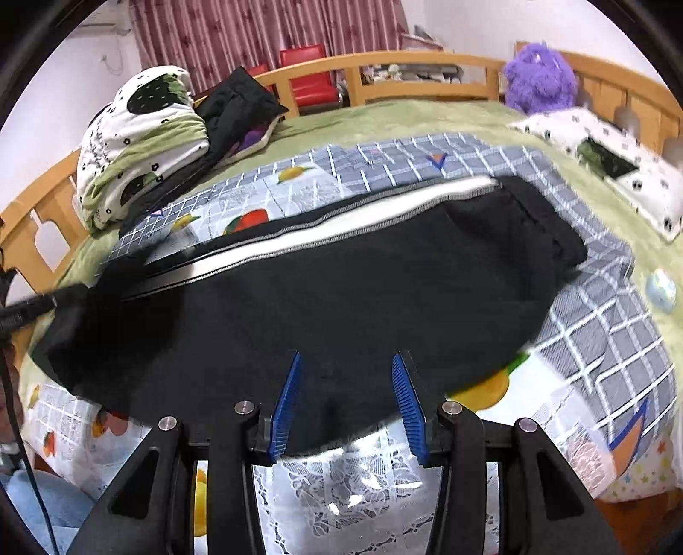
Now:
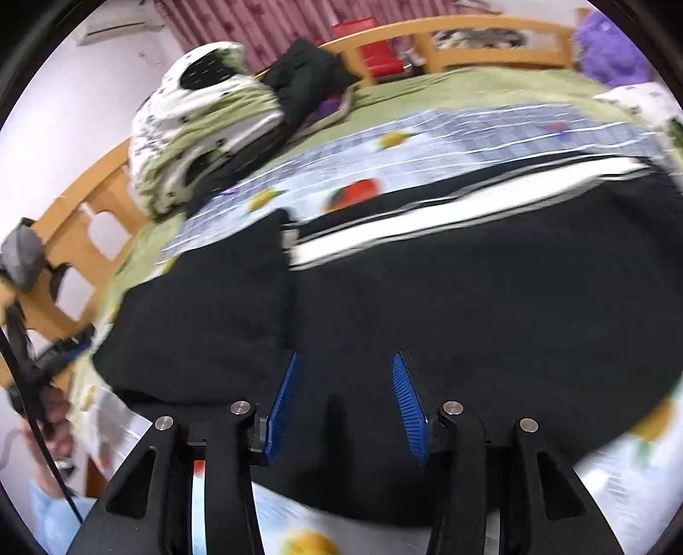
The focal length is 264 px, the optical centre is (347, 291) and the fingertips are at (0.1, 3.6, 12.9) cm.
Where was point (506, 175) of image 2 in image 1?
[361, 202]
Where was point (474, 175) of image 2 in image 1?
[337, 204]
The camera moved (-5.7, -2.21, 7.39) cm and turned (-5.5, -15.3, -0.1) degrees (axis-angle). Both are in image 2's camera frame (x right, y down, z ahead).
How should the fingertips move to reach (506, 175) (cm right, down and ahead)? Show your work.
In image 1: (361, 202)
Lens distortion: too large to triangulate
Depth ≈ 20.3 cm
Right of the camera ≈ 15.4 cm
Down from the camera ≈ -11.2 cm
Offset = (right, down, depth) - fingertips = (15.4, -11.2, 20.3) - (0.1, 3.6, 12.9) = (15.3, -14.8, 7.4) cm
Would the fingertips close on that exact spot? no
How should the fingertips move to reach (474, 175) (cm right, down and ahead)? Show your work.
In image 1: (337, 204)
Lens distortion: too large to triangulate
Depth ≈ 22.4 cm
Right of the camera ≈ 12.7 cm
Down from the camera ≈ -11.6 cm
Offset = (right, down, depth) - fingertips = (12.7, -11.6, 22.4) - (0.1, 3.6, 12.9) = (12.6, -15.2, 9.5) cm
Would the fingertips close on that exact spot? no
